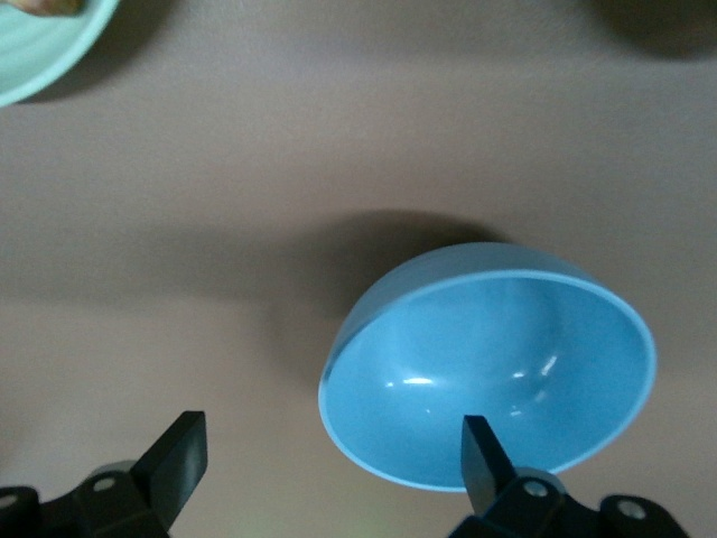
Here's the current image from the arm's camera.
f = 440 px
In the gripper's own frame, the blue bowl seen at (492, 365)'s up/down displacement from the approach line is 0.9 centimetres up.
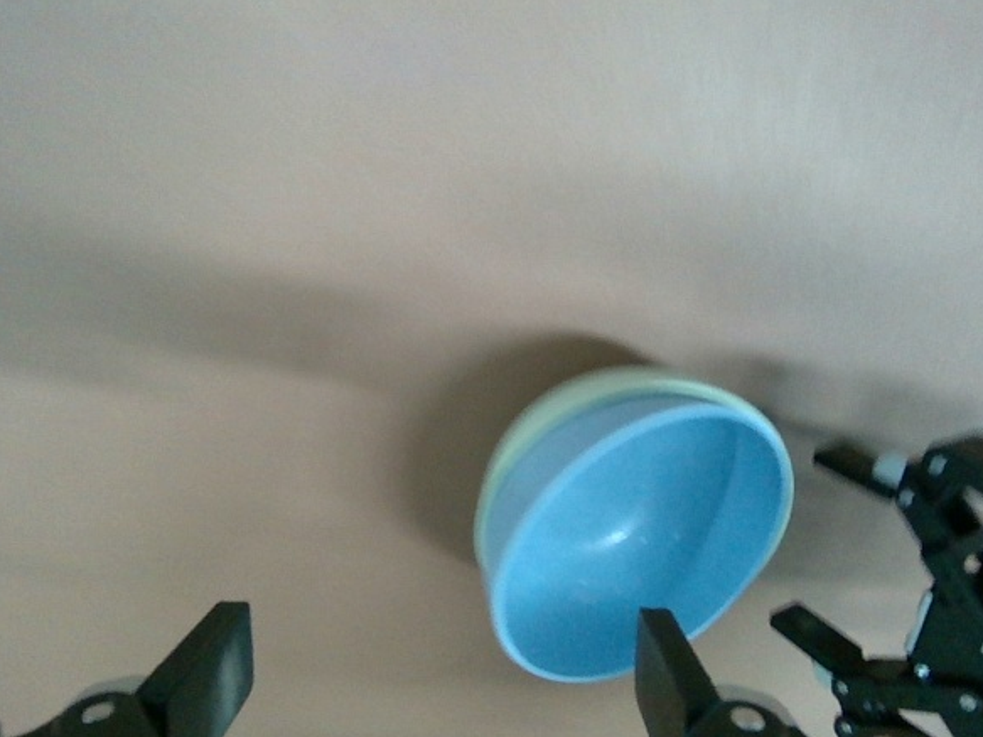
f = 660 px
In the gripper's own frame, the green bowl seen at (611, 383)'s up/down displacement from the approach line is 5.8 centimetres up.
